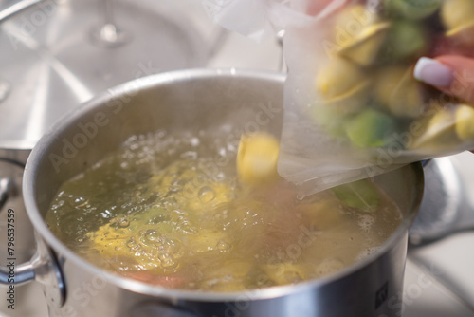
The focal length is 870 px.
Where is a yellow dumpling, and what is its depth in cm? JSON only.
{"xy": [258, 158], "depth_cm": 50.8}
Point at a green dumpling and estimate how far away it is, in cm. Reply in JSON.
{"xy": [370, 129], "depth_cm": 44.3}
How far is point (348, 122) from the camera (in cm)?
45.3
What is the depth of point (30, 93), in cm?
71.5
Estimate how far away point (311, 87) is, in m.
0.459
